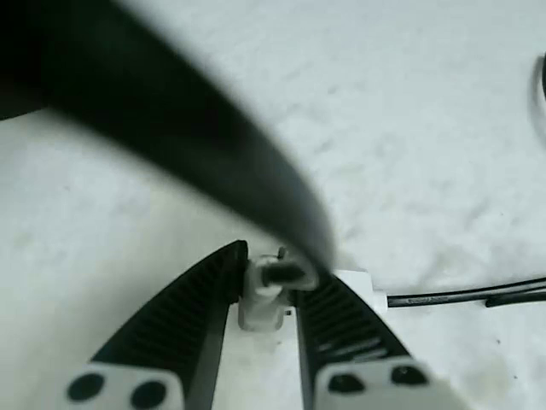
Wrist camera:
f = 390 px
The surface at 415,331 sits 19 centimeters from the camera.
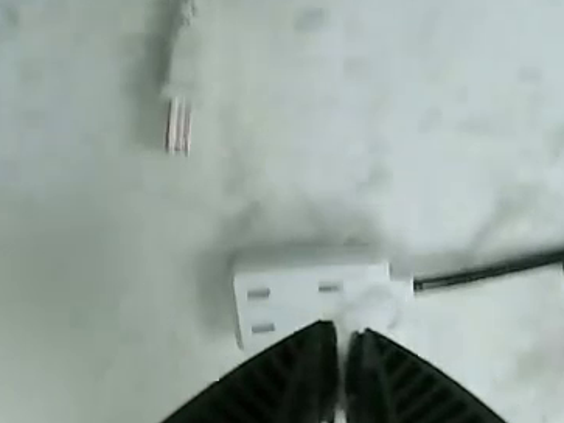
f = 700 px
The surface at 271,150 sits 23 centimeters from the camera.
